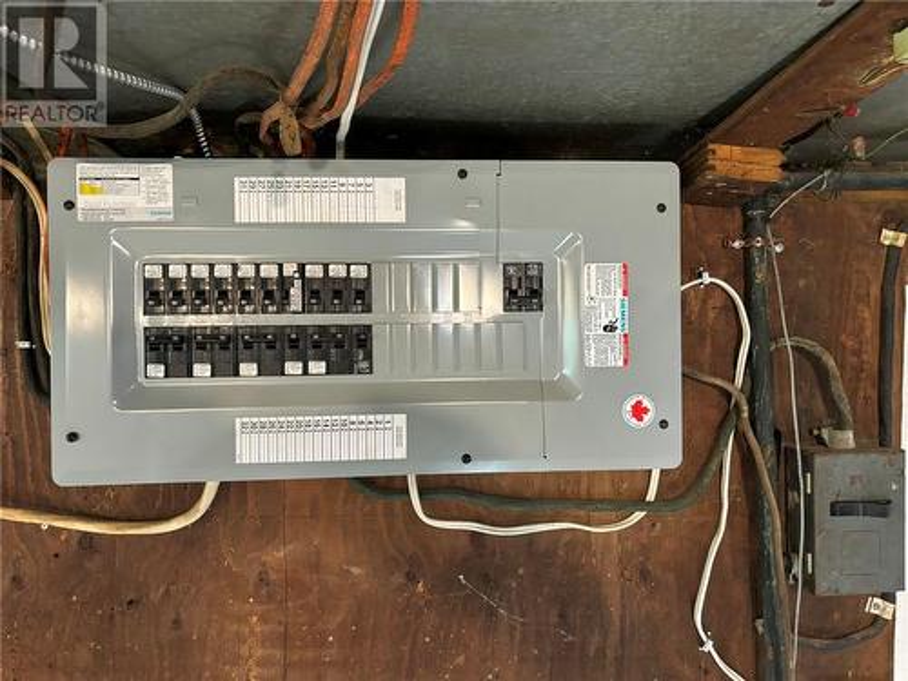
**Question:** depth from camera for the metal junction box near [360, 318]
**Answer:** 1.12 meters.

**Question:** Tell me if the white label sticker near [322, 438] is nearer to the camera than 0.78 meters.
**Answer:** No.

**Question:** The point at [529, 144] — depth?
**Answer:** 1.32 meters.

